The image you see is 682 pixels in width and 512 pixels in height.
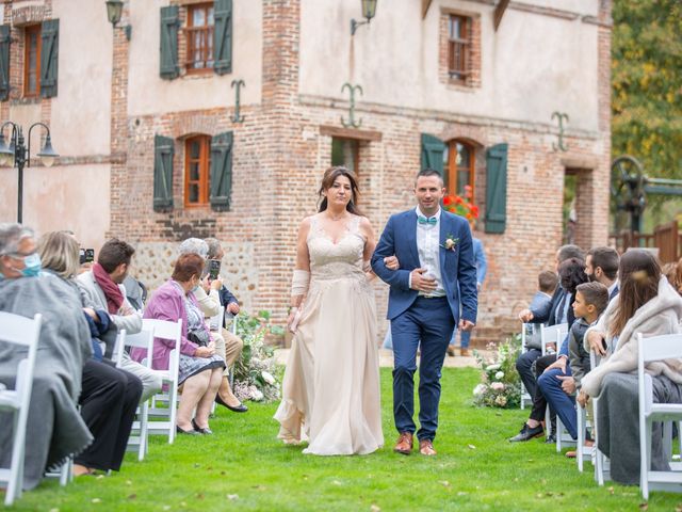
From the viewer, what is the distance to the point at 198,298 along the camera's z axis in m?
11.9

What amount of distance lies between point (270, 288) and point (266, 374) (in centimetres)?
872

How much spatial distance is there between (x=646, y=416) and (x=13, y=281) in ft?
11.8

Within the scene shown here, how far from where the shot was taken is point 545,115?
2664 centimetres

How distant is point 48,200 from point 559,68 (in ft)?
31.5

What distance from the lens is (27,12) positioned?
26.9 meters

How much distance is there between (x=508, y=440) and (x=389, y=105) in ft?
43.0

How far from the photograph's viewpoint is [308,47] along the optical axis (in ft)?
75.5

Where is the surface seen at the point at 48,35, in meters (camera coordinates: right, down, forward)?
(-5.26, -3.95, 26.31)

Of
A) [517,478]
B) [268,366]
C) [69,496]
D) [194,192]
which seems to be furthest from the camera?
[194,192]

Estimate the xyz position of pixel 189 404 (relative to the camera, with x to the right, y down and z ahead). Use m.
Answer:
(-1.18, 1.16, 11.41)

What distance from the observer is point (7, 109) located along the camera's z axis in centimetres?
2730

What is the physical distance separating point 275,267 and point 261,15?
13.0 ft

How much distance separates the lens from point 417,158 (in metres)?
24.7

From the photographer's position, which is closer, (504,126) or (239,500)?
(239,500)

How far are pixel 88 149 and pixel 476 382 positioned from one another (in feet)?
35.7

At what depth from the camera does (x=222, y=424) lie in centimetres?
1227

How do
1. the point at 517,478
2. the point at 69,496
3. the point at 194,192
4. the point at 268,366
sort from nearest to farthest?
the point at 69,496 < the point at 517,478 < the point at 268,366 < the point at 194,192

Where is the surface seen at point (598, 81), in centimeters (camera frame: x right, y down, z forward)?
(482, -326, 2744)

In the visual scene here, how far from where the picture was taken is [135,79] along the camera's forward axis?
977 inches

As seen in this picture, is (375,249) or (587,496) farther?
(375,249)

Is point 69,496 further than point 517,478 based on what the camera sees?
No

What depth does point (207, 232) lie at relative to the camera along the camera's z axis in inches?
939
